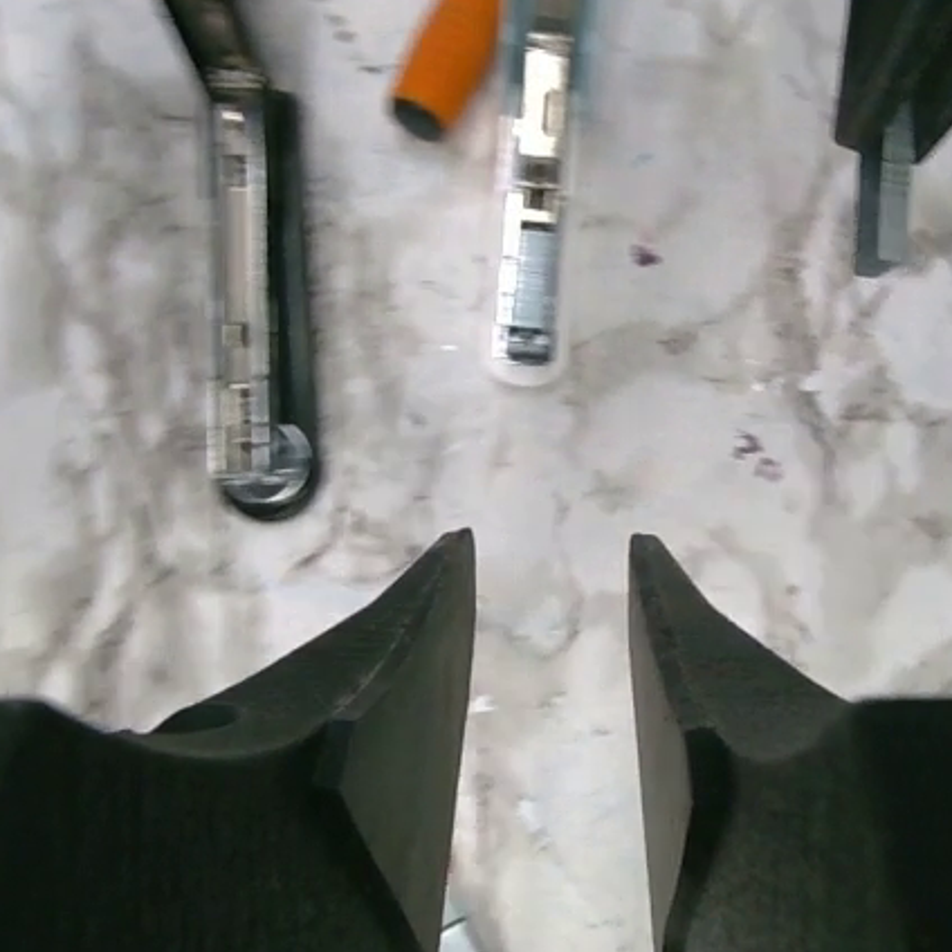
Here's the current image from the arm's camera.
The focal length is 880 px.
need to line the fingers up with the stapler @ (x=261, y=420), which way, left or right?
left

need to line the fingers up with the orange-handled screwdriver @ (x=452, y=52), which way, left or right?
left

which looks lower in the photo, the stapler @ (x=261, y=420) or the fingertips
the fingertips

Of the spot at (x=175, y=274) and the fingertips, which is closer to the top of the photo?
the spot at (x=175, y=274)

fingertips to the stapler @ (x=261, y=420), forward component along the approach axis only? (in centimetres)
approx. 10.9 cm

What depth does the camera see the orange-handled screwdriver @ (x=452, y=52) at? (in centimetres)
approx. 30.0 cm

